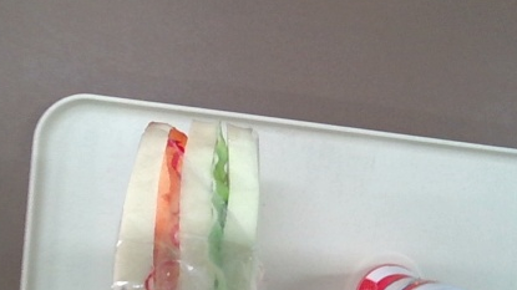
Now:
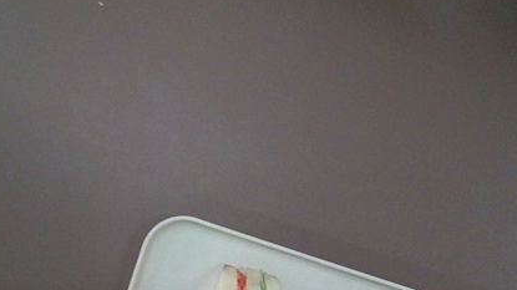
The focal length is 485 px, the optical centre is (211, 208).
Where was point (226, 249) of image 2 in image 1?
[138, 126]
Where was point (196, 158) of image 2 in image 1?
[78, 22]
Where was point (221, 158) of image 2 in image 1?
[109, 16]
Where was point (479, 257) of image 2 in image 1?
[436, 79]
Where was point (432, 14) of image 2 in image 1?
out of view
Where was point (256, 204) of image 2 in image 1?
[163, 65]
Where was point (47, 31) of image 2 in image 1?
out of view
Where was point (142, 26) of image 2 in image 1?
out of view
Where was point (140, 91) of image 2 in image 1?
out of view
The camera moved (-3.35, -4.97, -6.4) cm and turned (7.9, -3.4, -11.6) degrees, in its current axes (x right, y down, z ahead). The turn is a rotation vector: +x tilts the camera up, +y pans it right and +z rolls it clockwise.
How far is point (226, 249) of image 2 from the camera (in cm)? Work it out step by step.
In image 1: (138, 126)
Lens distortion: small
Without the rotation = (138, 126) rotated by (-7.9, 3.4, 11.6) degrees = (179, 184)
Disparity in y = 184 - 249 = -65 px
Pixels from centre = 184 - 208 = -24 px
Depth = (focal length × move down - pixels from centre × move ahead) / disparity = (485 × (-4.97) - (-24) × (-6.4)) / (-65) = (-2410.45 - 153.6) / (-65) = -2564.05 / (-65) = 39.4 cm
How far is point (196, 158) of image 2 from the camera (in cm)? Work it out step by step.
In image 1: (78, 22)
Lens distortion: small
Without the rotation = (78, 22) rotated by (-7.9, 3.4, 11.6) degrees = (145, 78)
Disparity in y = 78 - 158 = -80 px
Pixels from centre = 78 - 208 = -130 px
Depth = (focal length × move down - pixels from centre × move ahead) / disparity = (485 × (-4.97) - (-130) × (-6.4)) / (-80) = (-2410.45 - 832) / (-80) = -3242.45 / (-80) = 40.5 cm
